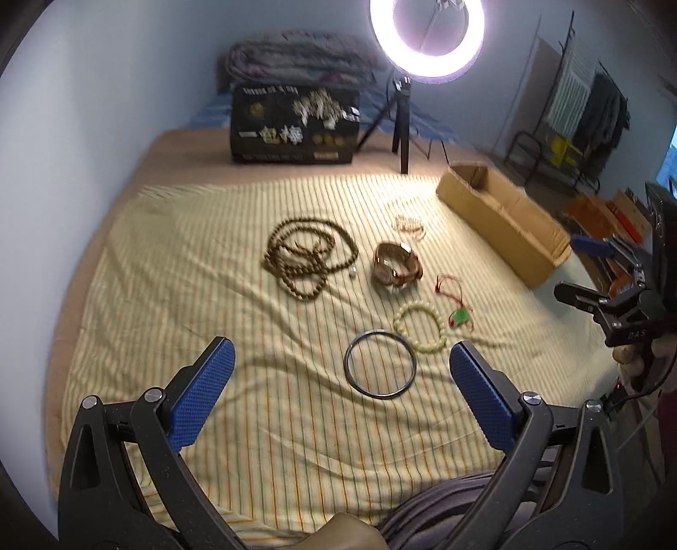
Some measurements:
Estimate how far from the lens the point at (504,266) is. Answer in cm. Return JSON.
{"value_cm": 35.4}
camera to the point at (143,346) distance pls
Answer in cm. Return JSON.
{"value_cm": 19.2}
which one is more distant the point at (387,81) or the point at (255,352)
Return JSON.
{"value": "point at (387,81)"}
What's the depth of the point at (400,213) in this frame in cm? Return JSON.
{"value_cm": 39.6}
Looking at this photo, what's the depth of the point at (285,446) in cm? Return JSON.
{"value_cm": 16.9}
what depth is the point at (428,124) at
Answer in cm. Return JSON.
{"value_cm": 91.4}
